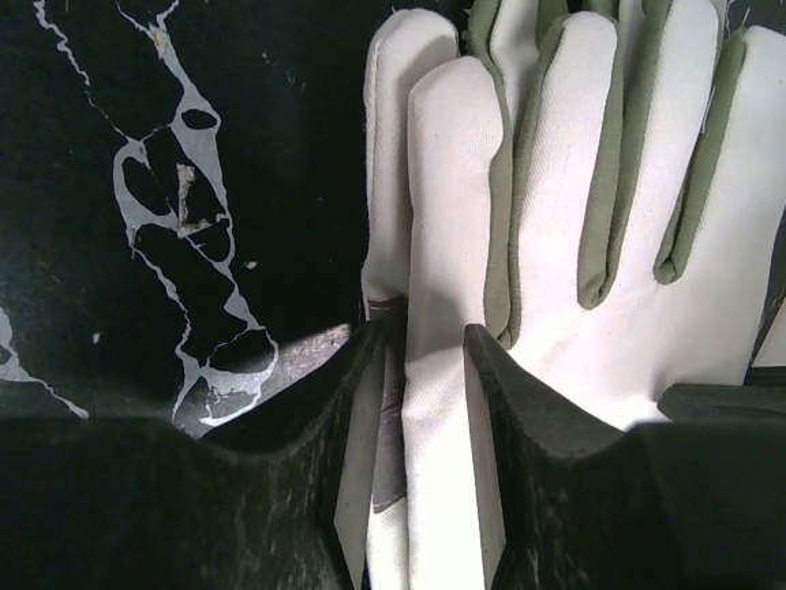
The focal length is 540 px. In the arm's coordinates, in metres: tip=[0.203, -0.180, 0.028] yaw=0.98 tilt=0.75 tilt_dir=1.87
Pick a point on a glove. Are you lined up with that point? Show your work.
Glove: pixel (598, 167)
Spot straight below the gripper: (423, 334)
Gap right in the image ≈ 0.051 m
Gap up in the image ≈ 0.044 m
Image right, in the arm's axes = (cos(yaw), sin(yaw)) = (cos(0.98), sin(0.98)) = (0.557, 0.830)
Image up, in the arm's axes = (-sin(yaw), cos(yaw)) = (-0.830, 0.557)
Move = gap right × image right + gap up × image up = 0.051 × (0.557, 0.830) + 0.044 × (-0.830, 0.557) = (-0.008, 0.067) m
Goal = tip + move = (0.203, -0.180) + (-0.008, 0.067) = (0.195, -0.113) m
Distance to move = √((-0.008)² + 0.067²) = 0.067 m
Lined up (within 0.02 m)? 0.067 ≥ 0.02, so no
